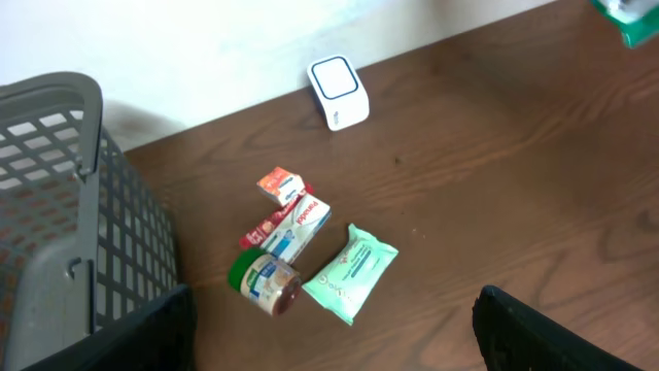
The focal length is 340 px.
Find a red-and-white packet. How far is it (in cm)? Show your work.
Pixel: (254, 237)
Opposite edges: (242, 248), (312, 188)
Span in the image = √((312 − 242)² + (248 − 188)²) = 92 px
Actual span ≈ 15.5 cm
Distance = focal length × actual span ÷ span in the image = 340 × 15.5 ÷ 92 = 57.3 cm
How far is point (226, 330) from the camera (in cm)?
48.0
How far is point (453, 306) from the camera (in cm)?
47.1
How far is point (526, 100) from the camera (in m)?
0.67
